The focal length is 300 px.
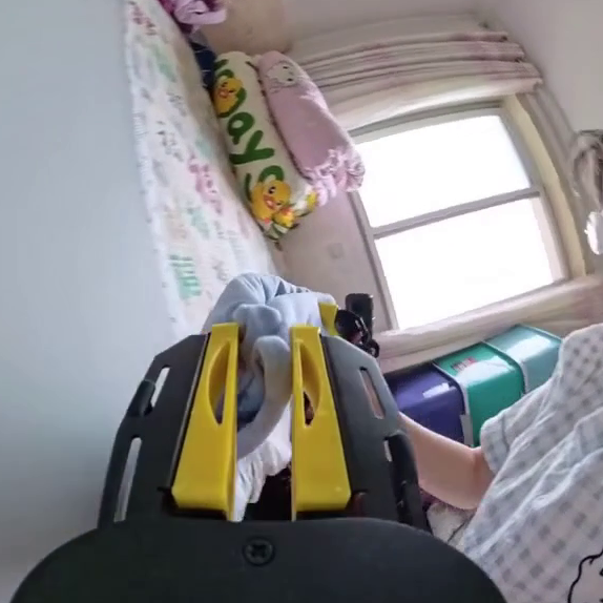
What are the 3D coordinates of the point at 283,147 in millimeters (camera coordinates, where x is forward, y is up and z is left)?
(1208, 680, 67)

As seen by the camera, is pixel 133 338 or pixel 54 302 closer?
pixel 54 302

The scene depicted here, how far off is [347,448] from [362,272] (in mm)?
1779

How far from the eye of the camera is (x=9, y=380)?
153 millimetres

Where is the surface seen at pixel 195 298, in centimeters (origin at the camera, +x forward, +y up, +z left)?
(57.2, 0.7, 21.3)

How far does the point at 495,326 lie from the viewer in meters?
1.53

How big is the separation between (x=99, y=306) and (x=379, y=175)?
6.829 ft

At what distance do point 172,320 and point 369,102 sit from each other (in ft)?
6.13

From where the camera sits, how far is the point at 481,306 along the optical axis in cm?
184.3

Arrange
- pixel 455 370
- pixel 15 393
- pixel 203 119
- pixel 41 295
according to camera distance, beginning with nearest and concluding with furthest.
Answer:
1. pixel 15 393
2. pixel 41 295
3. pixel 203 119
4. pixel 455 370

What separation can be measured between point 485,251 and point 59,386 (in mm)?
2347

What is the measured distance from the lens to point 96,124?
35.9 centimetres

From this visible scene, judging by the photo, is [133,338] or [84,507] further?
[133,338]

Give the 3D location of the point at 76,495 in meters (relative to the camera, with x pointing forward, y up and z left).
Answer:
(0.170, -0.168, 0.192)

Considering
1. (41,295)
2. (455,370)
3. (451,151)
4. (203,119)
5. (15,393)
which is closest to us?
(15,393)

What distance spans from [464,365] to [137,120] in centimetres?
161.5

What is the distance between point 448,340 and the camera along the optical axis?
5.096 ft

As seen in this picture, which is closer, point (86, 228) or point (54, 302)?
point (54, 302)

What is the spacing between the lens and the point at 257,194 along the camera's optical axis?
1240 mm

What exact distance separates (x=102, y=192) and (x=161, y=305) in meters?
0.19

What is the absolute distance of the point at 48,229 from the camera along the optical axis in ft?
0.79

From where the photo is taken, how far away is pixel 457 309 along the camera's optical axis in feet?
6.32

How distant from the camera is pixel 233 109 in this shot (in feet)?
3.87
